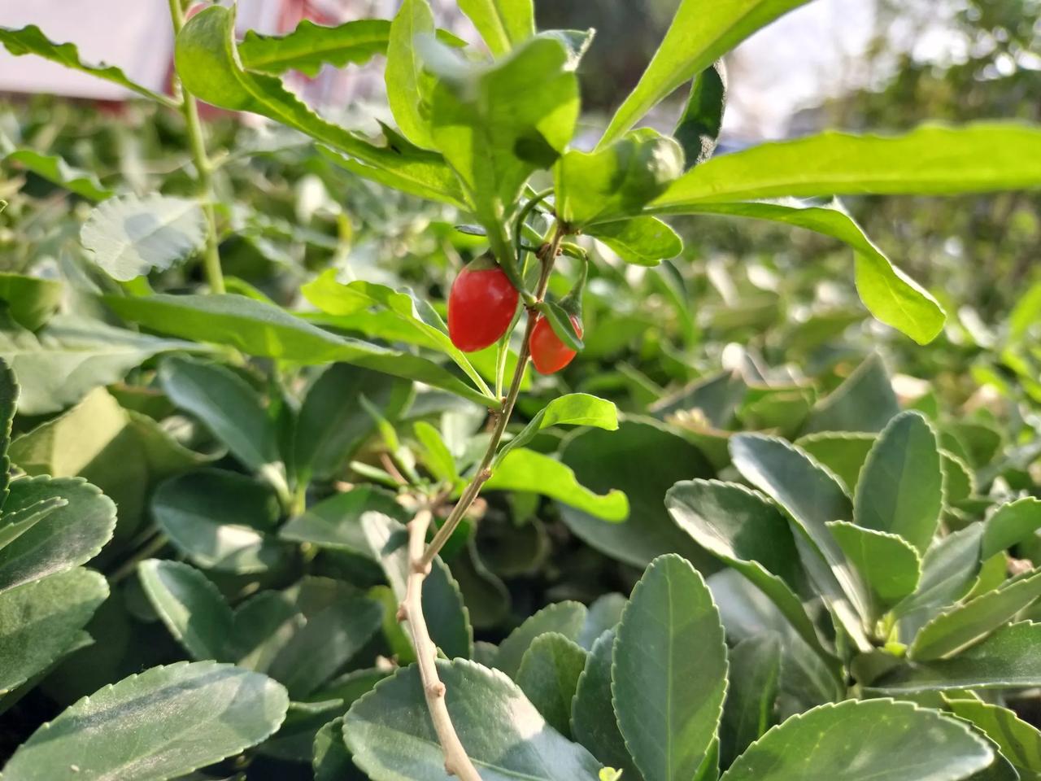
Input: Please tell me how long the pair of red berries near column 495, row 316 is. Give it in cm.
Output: 2.1 centimeters.
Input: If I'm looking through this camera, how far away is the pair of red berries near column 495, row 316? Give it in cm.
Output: 14.2 centimeters.
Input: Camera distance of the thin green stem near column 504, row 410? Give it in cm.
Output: 14.2 centimeters.
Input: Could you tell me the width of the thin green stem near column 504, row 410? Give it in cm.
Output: 0.2 centimeters.
